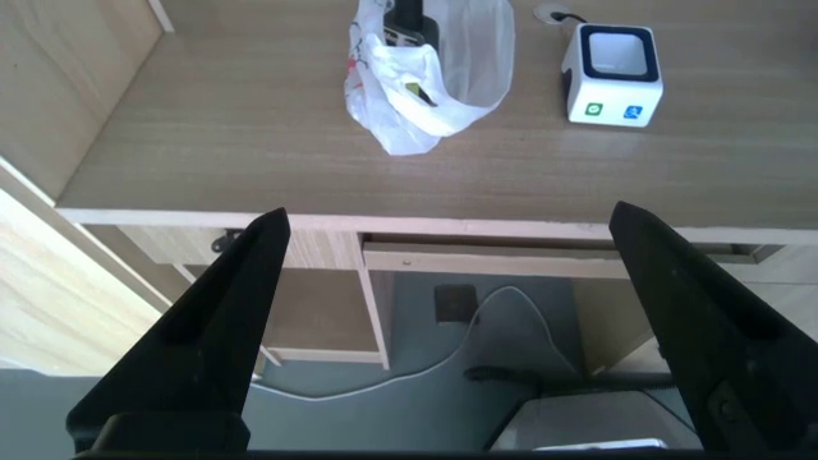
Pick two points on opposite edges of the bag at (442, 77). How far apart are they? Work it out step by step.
True size ≈ 19.7 cm
Endpoints: (347, 77), (511, 77)
Size in the image = 511 - 347 = 164 px
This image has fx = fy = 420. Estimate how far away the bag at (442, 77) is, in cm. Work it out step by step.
Depth = focal length × true size / size in the image = 420 × 19.7 / 164 = 50.5 cm
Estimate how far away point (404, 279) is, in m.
1.163
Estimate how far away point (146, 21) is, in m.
0.570
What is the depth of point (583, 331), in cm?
104.5
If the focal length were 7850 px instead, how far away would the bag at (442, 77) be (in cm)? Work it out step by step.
Depth = focal length × true size / size in the image = 7850 × 19.7 / 164 = 943.0 cm
